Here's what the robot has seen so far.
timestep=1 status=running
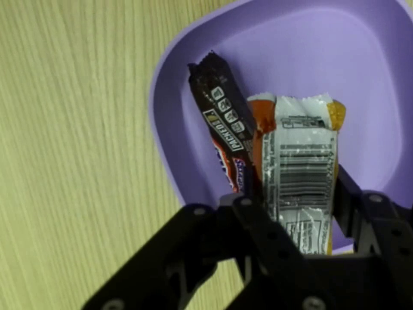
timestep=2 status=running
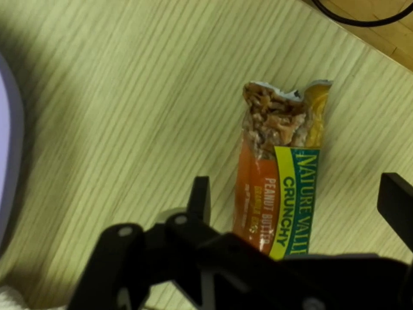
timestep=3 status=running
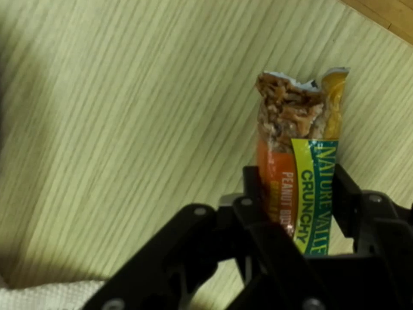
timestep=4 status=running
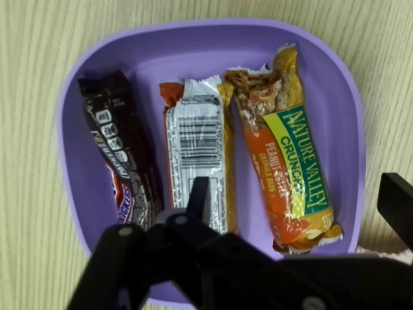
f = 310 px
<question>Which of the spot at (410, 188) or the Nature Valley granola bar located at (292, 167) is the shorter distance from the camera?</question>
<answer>The spot at (410, 188).</answer>
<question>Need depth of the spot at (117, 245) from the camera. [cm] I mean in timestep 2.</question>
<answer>Roughly 10.1 centimeters.</answer>
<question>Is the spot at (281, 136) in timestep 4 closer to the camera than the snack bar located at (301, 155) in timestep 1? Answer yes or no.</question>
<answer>No.</answer>
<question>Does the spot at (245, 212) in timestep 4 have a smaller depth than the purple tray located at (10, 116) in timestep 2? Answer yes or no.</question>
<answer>No.</answer>
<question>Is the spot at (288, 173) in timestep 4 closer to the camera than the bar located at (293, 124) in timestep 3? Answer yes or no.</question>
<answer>No.</answer>
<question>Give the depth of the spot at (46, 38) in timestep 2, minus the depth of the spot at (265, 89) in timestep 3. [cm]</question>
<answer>2.8 centimeters.</answer>
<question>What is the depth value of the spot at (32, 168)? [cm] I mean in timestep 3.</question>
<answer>Roughly 18.6 centimeters.</answer>
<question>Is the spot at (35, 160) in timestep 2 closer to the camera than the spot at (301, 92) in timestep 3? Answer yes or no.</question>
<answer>No.</answer>
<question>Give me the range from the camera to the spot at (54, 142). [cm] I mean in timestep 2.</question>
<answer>Roughly 18.7 centimeters.</answer>
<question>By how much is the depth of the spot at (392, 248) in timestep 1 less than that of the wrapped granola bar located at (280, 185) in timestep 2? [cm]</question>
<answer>6.9 centimeters.</answer>
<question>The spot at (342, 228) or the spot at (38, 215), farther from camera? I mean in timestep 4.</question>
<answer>The spot at (38, 215).</answer>
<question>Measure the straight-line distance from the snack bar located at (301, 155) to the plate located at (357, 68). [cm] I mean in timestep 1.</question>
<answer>Roughly 11.8 centimeters.</answer>
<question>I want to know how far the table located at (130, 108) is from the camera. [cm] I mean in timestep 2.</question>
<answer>Roughly 18.1 centimeters.</answer>
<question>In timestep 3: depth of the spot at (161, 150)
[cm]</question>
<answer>Roughly 17.9 centimeters.</answer>
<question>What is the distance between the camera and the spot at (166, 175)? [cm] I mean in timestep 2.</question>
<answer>Roughly 18.5 centimeters.</answer>
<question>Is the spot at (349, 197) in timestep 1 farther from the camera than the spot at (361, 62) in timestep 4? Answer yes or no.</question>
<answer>No.</answer>
